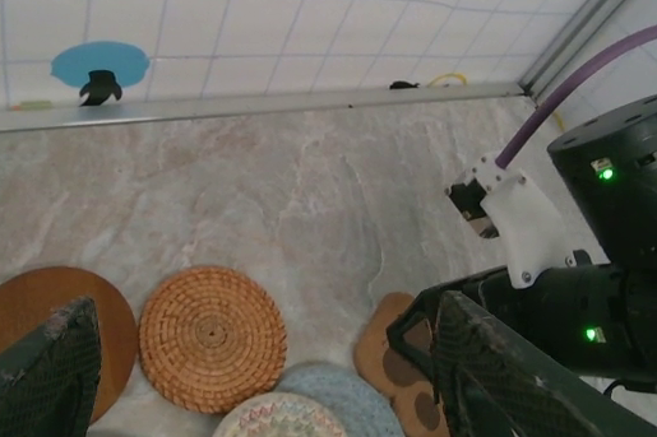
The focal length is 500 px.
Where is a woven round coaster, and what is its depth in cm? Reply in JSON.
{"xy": [212, 328], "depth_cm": 36.0}
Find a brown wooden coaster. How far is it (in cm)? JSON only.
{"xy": [15, 306], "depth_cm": 32.8}
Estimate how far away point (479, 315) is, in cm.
8.0
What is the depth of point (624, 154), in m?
0.20
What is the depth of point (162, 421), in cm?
31.6
